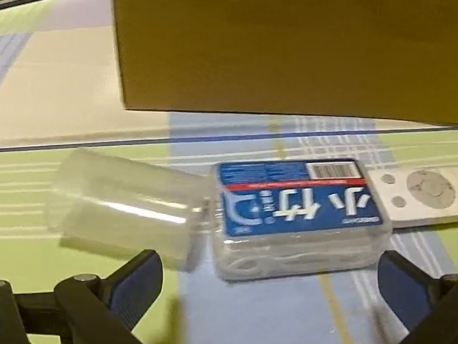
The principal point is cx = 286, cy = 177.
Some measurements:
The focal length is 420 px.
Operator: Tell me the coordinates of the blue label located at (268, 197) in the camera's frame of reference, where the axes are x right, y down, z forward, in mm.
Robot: -2, 20, 191
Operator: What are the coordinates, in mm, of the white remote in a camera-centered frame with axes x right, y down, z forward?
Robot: 96, 23, 226
